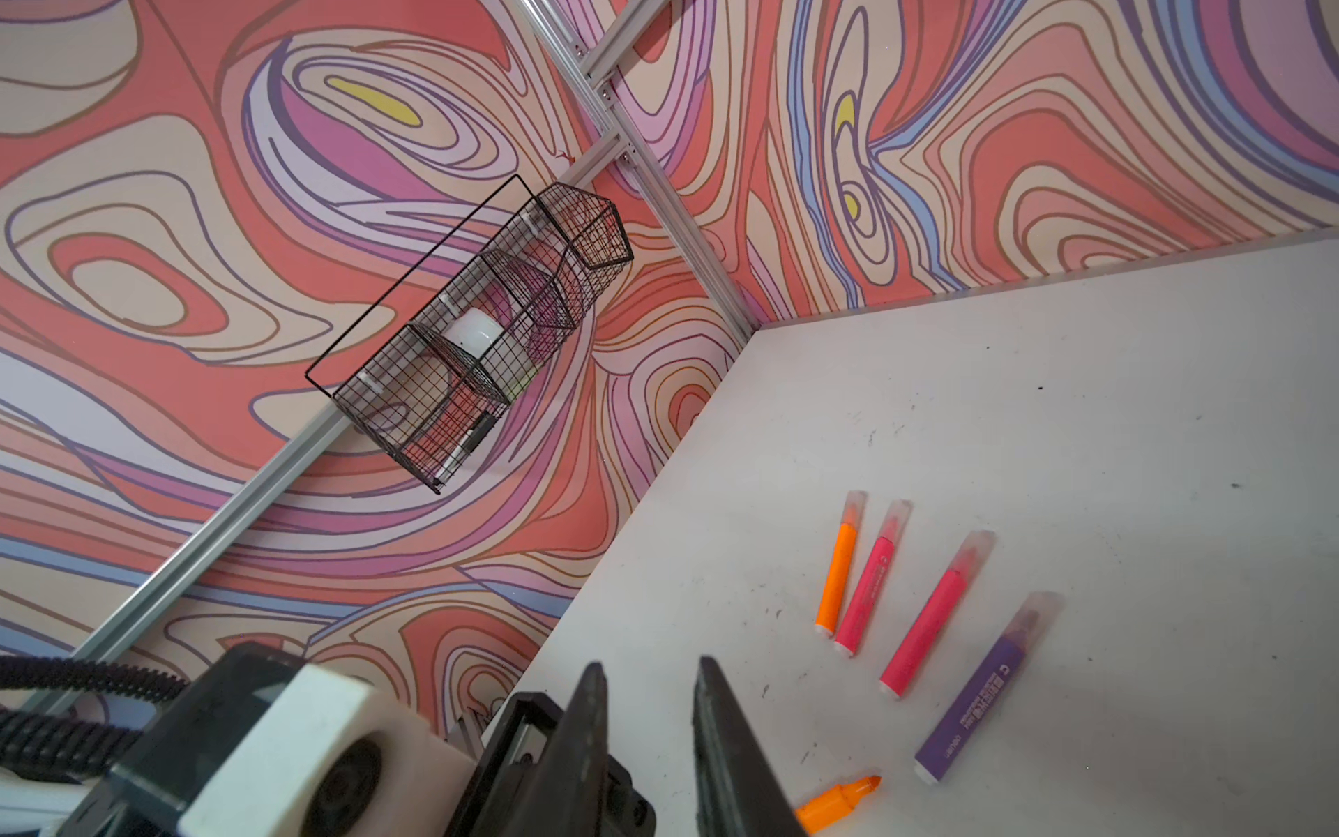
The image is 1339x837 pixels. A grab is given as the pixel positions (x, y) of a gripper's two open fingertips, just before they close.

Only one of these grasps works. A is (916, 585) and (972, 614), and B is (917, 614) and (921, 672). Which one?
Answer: A

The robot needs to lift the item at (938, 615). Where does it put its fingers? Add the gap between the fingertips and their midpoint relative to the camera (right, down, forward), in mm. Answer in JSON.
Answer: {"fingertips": [[914, 597], [962, 622]], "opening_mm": 37, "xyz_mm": [219, 134, 352]}

